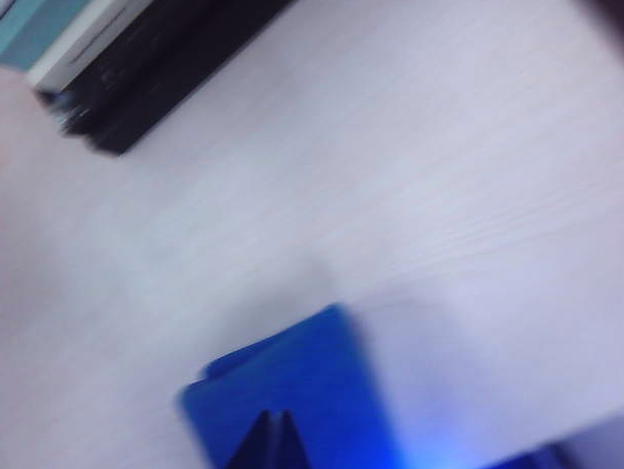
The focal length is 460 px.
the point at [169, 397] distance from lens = 38.6 cm
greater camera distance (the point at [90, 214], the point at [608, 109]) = The point at [90, 214]
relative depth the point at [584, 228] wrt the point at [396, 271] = -4.4 cm
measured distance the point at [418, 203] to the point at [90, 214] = 28.2 cm
